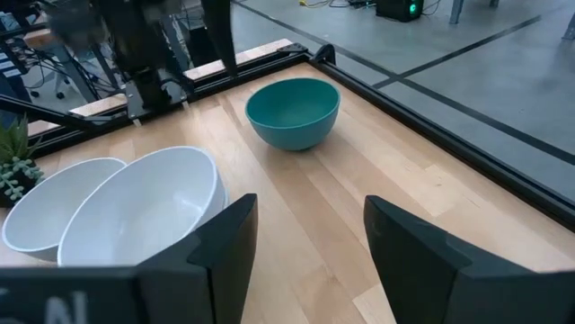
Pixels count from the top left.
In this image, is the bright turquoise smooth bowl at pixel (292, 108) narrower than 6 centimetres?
No
